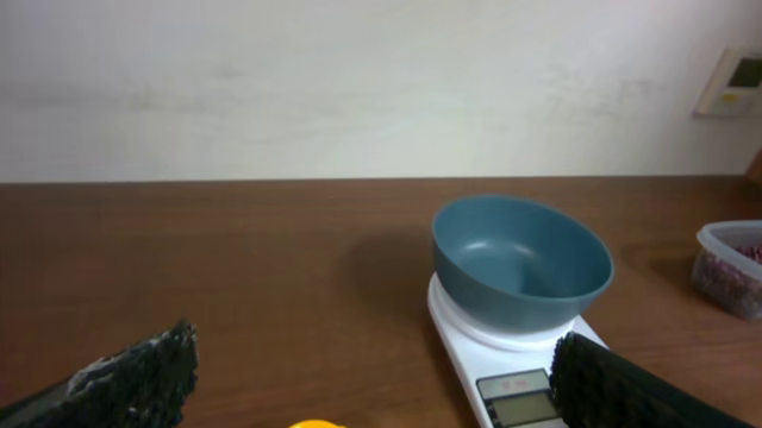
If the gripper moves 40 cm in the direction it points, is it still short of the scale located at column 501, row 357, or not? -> No
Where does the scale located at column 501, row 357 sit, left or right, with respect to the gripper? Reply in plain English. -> The scale located at column 501, row 357 lies to the gripper's right.
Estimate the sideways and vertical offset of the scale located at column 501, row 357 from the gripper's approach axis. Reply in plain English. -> Move 10.8 cm right and 19.6 cm down.
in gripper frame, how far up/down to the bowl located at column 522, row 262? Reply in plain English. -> Move the gripper 16.7 cm down.
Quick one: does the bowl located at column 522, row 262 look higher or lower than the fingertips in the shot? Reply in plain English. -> In the shot, the bowl located at column 522, row 262 appears higher than the fingertips.
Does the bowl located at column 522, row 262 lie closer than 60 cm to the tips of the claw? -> Yes
